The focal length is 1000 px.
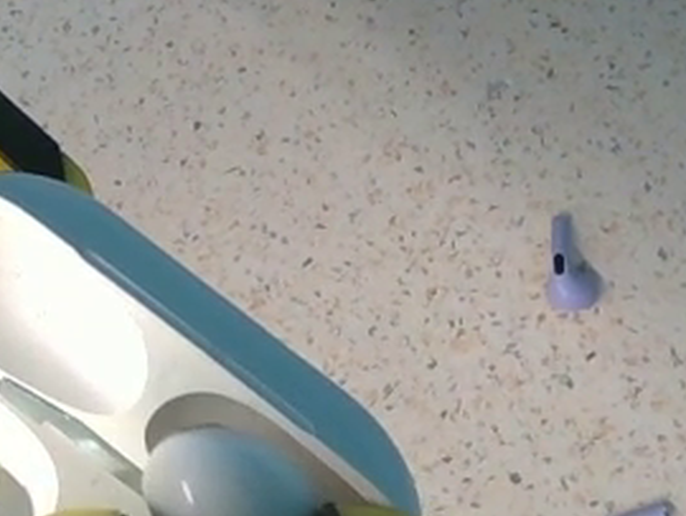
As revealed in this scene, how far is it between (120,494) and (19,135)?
0.04 meters

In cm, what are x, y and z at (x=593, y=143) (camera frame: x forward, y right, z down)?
(36.5, 8.8, -4.1)

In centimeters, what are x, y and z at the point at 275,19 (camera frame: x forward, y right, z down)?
(39.8, -2.7, -9.7)

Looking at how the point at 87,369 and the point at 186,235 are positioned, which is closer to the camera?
the point at 87,369

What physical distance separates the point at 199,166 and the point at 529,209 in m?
0.13

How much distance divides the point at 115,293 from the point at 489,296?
0.923 feet

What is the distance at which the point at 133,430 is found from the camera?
97 mm

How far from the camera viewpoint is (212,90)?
1.307 feet

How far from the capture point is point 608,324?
35.3 centimetres

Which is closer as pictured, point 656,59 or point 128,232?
point 128,232

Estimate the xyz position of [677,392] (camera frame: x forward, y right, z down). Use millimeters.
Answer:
(345, 108, 43)

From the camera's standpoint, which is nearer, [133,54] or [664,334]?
[664,334]

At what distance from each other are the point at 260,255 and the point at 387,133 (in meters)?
0.07

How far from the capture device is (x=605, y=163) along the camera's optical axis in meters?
0.36

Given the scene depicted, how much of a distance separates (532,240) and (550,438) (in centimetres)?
6.8

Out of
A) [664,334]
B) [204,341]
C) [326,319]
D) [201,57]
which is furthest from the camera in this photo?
[201,57]

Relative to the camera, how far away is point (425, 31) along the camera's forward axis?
385mm

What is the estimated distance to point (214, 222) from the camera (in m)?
0.39

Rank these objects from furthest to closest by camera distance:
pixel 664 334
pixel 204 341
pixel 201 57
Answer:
pixel 201 57 > pixel 664 334 > pixel 204 341

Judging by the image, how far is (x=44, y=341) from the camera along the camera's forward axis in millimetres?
97

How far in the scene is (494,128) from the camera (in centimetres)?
37.3

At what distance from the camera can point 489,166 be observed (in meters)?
0.37

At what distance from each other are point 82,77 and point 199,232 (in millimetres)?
89
